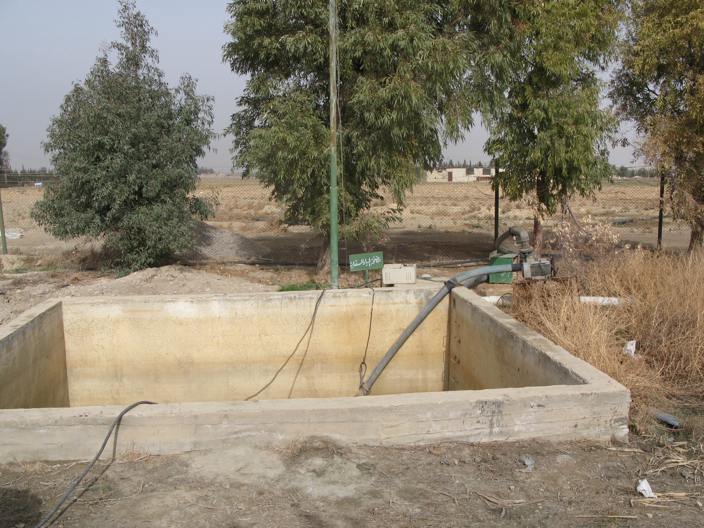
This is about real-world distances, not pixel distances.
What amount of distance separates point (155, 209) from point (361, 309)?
5.31 m

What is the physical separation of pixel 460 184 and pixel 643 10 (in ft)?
118

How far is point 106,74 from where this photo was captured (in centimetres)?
1040

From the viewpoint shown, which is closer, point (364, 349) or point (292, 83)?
point (364, 349)

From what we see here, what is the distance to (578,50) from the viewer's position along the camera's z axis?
383 inches

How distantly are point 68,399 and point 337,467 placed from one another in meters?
4.67

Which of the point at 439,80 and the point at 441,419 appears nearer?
the point at 441,419

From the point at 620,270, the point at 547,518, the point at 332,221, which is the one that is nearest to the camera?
the point at 547,518

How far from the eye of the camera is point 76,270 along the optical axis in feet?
36.5

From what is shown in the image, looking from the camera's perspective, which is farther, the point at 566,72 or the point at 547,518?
the point at 566,72

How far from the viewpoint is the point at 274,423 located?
3.69 m

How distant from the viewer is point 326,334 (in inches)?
273

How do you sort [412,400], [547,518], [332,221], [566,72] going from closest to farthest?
[547,518]
[412,400]
[332,221]
[566,72]

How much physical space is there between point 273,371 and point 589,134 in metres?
6.97

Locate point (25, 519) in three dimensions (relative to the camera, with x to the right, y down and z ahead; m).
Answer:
(-1.92, 1.50, 3.17)

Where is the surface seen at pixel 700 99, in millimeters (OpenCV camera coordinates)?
(5852, -2769, 9046)

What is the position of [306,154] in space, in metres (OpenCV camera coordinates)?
(-0.75, -1.80, 8.89)

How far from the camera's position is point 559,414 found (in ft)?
12.3

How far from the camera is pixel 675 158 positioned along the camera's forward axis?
31.5ft

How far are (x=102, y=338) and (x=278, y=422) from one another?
150 inches

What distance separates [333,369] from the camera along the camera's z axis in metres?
7.09

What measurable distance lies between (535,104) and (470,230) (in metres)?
8.45

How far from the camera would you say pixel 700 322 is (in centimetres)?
523
